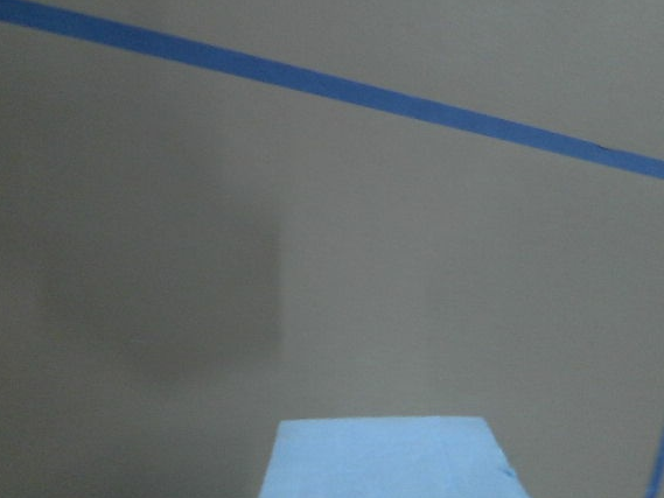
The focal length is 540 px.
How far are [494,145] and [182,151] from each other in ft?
0.482

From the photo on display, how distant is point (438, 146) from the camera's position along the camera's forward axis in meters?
0.257

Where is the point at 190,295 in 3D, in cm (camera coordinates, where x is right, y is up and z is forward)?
(-6.1, -2.0, 23.6)

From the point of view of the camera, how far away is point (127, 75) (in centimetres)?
21.9

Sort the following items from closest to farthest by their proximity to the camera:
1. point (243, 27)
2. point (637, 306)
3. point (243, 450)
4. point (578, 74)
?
point (243, 27) → point (243, 450) → point (578, 74) → point (637, 306)

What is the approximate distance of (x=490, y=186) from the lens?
0.874 feet

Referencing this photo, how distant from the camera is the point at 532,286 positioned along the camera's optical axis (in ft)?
0.919

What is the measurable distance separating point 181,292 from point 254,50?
0.108 m

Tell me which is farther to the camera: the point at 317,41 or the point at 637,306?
the point at 637,306

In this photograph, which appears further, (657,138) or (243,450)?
(657,138)

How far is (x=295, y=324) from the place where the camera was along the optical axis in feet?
0.820

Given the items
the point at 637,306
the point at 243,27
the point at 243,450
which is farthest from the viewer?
the point at 637,306

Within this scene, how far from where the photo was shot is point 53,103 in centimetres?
21.4

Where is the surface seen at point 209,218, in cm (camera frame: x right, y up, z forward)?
(-5.3, 1.3, 23.4)

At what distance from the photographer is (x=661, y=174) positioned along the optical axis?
292mm

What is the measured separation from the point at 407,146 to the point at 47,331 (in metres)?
0.175

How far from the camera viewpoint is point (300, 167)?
0.792ft

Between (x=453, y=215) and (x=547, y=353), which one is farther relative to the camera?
(x=547, y=353)

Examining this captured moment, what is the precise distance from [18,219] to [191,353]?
0.288 ft

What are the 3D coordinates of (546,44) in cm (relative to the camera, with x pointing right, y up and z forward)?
(10.6, 10.1, 26.4)

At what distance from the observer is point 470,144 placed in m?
0.261

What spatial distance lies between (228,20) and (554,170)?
0.173 m

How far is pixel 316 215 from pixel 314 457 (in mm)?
123
